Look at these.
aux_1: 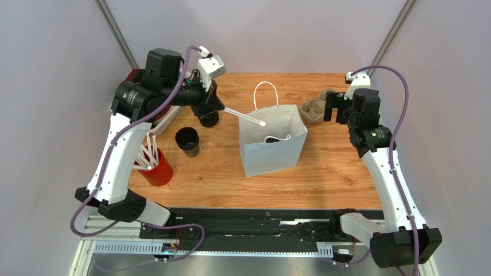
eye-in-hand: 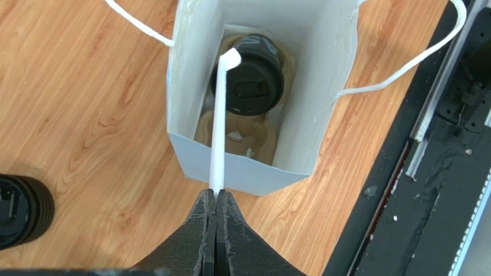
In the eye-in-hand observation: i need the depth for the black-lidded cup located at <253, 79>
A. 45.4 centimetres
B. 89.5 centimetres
A.
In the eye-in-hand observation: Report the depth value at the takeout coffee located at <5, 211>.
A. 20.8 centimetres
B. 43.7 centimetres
B.
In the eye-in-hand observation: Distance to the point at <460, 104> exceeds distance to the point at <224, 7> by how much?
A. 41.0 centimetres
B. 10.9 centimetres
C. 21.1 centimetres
B.
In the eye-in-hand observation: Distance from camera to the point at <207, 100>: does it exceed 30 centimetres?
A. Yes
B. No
A.
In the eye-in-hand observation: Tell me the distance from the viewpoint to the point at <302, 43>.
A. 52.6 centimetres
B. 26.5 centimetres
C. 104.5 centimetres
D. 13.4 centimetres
A.
